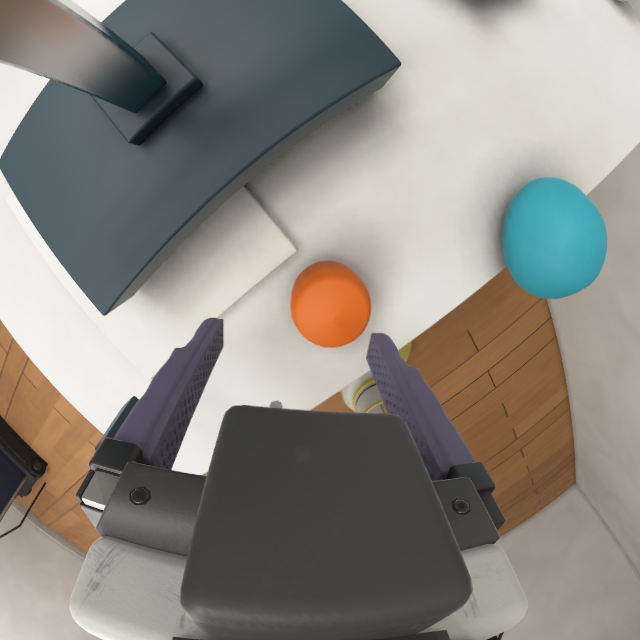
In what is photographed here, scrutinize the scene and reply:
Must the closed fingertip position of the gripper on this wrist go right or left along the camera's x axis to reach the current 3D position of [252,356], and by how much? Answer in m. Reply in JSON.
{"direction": "left", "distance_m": 0.044}

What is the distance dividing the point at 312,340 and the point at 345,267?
54mm

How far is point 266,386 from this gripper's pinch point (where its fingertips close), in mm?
112

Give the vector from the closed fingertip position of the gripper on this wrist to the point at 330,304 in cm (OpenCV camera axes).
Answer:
(1.9, -2.0, 1.6)

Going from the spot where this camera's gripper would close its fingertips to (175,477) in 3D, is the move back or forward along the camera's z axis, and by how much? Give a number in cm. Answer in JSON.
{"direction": "back", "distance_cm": 11.4}

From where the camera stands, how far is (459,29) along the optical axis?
0.15 meters

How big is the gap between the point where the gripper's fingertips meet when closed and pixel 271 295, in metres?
0.07

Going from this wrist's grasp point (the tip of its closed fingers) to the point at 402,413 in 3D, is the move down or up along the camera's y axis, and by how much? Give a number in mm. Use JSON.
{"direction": "down", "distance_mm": 25}

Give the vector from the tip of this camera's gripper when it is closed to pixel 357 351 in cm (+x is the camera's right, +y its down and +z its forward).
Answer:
(4.4, 1.6, 8.9)

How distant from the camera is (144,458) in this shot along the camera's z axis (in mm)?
68

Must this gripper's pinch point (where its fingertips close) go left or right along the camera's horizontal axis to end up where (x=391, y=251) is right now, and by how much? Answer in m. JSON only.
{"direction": "right", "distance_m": 0.067}

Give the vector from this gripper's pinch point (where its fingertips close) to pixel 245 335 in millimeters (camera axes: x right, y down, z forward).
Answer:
(-48, 2, 76)

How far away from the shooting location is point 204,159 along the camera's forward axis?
0.14 metres

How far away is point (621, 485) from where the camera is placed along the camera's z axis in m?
1.06

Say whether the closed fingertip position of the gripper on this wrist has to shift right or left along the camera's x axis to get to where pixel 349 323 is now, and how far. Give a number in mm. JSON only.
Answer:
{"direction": "right", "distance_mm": 31}

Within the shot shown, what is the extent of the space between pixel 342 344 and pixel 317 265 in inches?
2.19

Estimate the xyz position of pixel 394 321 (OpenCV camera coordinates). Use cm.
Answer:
(6.1, 0.1, 24.9)

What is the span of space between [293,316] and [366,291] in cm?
4.9

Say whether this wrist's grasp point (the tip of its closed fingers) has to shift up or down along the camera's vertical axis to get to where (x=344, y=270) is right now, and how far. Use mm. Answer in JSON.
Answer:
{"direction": "up", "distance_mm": 42}

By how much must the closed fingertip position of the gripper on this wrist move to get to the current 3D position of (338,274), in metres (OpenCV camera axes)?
(0.024, -0.039, 0.018)
